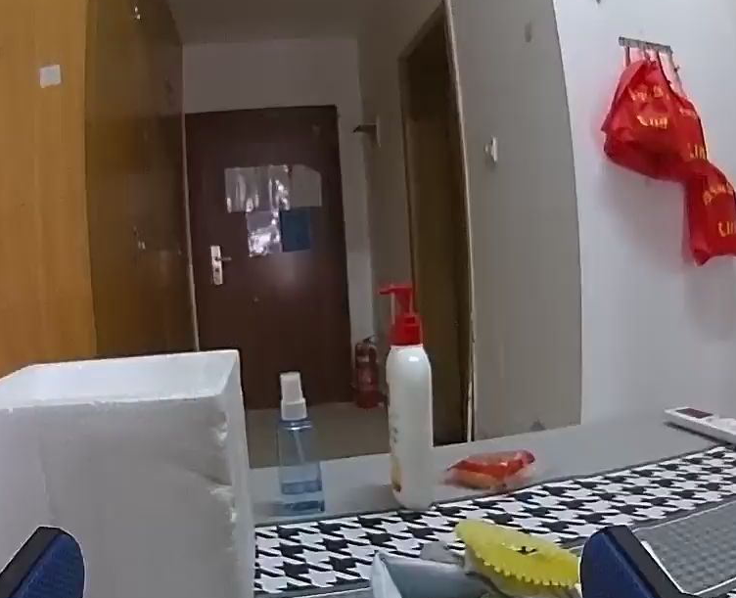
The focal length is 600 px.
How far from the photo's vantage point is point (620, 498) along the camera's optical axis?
1.642 feet

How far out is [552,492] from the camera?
533mm

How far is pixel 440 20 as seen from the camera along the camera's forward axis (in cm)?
237.7

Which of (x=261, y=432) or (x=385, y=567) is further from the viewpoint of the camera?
(x=261, y=432)

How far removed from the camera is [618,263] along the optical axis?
156.9 centimetres

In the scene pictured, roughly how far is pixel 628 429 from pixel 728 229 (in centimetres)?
116.8

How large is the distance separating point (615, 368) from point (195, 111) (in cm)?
329.6

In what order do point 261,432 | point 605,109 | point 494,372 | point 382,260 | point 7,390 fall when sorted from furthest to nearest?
point 382,260
point 261,432
point 494,372
point 605,109
point 7,390

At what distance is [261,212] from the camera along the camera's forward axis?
3.98 metres

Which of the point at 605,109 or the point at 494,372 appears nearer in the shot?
the point at 605,109

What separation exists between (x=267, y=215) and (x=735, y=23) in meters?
3.08

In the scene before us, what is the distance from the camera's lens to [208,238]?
392.3cm

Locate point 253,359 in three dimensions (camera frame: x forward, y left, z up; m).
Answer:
(4.012, 0.777, -0.408)

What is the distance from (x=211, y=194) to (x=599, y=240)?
2941 mm

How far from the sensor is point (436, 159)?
3021mm

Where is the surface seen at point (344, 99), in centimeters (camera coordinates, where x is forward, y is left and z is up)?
(406.2, 15.4, 140.1)

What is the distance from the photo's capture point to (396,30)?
3079 mm

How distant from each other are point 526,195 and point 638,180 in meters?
0.38

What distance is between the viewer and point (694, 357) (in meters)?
1.64

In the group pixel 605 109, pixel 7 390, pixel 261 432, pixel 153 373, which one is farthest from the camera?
pixel 261 432

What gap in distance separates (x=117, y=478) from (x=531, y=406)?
5.724 feet

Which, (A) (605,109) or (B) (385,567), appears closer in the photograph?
(B) (385,567)

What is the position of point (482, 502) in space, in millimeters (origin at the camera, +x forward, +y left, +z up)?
(524, -107, -185)
